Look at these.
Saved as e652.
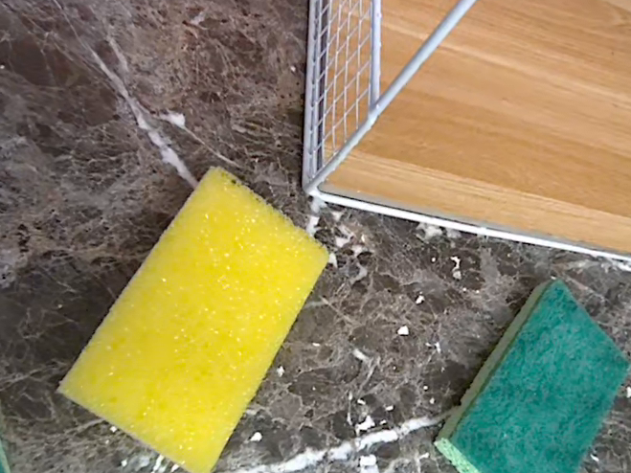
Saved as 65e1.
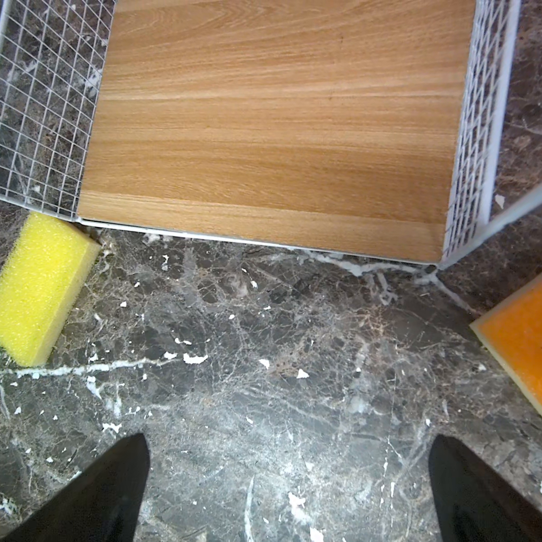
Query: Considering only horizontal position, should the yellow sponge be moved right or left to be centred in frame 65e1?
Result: right
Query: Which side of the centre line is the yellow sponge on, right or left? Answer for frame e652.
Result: left
